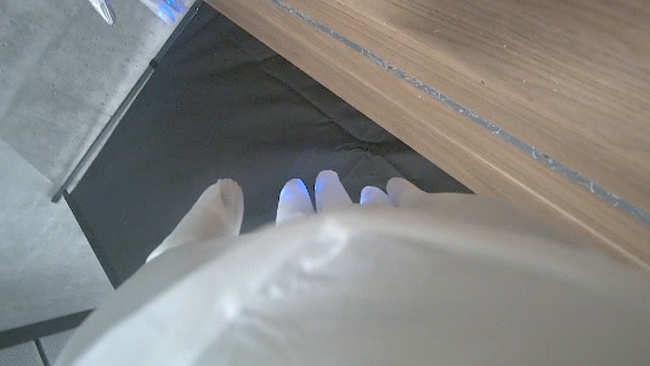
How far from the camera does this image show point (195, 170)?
0.772 meters

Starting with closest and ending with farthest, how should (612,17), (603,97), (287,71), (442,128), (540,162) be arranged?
1. (612,17)
2. (603,97)
3. (540,162)
4. (442,128)
5. (287,71)

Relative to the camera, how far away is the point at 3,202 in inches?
33.85

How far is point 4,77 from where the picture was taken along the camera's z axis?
0.694m

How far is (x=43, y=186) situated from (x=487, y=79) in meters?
1.337

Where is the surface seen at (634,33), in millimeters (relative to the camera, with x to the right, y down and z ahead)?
(161, -72, 145)

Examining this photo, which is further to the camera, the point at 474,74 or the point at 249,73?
the point at 249,73

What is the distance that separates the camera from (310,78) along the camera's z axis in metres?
0.696

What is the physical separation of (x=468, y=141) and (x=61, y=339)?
1.876m

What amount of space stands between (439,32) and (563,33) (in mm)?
94

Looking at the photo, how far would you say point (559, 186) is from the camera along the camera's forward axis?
1.031 feet

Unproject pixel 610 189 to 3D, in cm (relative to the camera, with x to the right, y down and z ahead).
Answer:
(26.2, 0.5, 25.9)

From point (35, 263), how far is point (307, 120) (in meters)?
1.288

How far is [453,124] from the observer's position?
366 millimetres

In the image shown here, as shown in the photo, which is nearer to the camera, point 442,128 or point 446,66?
point 446,66

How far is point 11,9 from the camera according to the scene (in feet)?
2.084

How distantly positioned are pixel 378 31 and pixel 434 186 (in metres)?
0.347

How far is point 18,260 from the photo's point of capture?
1.011 m

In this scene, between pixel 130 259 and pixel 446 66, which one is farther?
pixel 130 259

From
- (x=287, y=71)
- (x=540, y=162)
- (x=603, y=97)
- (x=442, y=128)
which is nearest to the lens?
(x=603, y=97)

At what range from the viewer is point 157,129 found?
0.851 m

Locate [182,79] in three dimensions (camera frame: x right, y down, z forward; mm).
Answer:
(-461, -308, 850)

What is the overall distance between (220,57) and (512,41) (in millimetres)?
810
